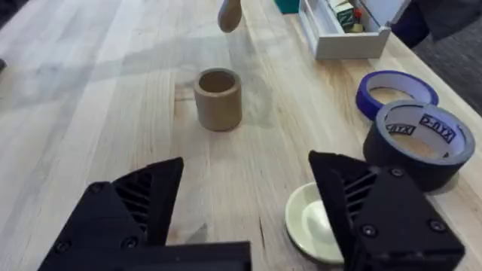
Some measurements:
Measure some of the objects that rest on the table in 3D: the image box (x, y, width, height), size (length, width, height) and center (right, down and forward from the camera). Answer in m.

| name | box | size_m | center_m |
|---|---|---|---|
| brown cardboard cup | [194, 69, 48, 63] | [0.058, 0.053, 0.056] | [-0.027, -0.043, 0.348] |

